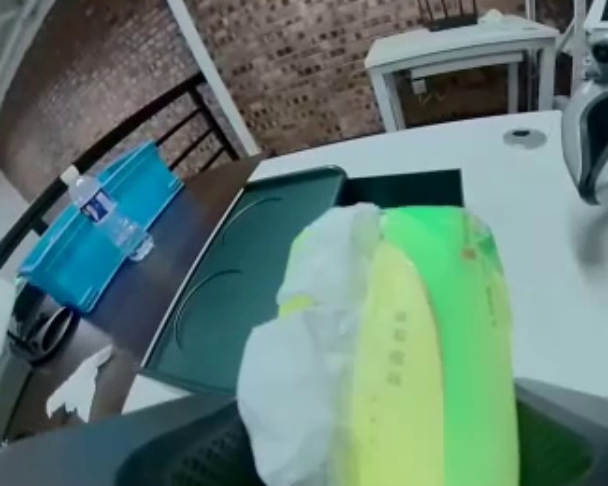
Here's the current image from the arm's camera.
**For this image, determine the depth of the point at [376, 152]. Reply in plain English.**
It's 0.46 m away.

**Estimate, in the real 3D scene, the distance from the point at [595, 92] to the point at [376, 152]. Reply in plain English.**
Somewhere around 0.34 m.

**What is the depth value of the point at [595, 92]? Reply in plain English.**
0.13 m, roughly.

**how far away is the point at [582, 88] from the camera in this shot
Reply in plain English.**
It's about 0.14 m away.

